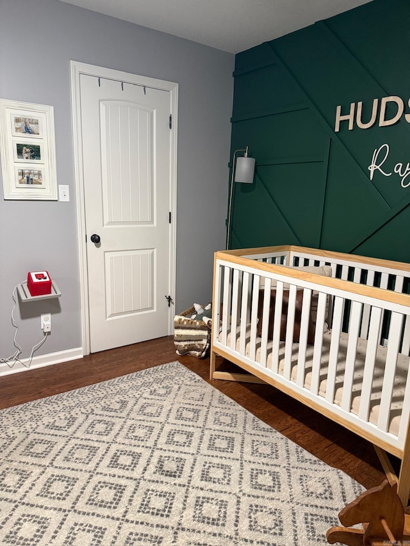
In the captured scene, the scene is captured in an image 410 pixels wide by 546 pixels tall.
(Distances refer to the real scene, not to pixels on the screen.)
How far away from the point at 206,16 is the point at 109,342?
2.45 meters

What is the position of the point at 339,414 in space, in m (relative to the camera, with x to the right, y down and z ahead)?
(0.61, 0.64, 1.71)

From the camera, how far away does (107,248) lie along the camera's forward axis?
2.86 m

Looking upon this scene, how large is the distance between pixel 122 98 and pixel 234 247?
1565mm

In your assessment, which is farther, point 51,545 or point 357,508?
point 51,545

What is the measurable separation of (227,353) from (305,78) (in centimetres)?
201

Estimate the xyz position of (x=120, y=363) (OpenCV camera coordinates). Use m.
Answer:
(-0.61, 0.66, 2.75)

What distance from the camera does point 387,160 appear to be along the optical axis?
2.27 metres

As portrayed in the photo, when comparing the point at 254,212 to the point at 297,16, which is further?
the point at 254,212

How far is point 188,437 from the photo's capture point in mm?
1926

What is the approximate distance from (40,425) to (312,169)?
2377 millimetres

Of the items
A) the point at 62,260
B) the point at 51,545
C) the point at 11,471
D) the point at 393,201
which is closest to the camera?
the point at 51,545

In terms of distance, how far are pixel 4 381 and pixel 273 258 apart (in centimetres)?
203

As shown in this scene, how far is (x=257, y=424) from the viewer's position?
2057 millimetres

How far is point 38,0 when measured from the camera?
7.57 feet

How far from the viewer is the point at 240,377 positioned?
98.8 inches

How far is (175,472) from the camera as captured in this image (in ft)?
5.53

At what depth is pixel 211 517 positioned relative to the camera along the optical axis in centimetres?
146

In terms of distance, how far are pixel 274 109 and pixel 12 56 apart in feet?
6.00

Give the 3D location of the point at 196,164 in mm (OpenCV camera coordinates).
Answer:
(-68, -922, 3225)

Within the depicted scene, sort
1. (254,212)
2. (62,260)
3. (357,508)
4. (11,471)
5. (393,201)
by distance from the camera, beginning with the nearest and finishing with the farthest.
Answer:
(357,508)
(11,471)
(393,201)
(62,260)
(254,212)

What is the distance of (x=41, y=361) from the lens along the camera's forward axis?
2.70 metres
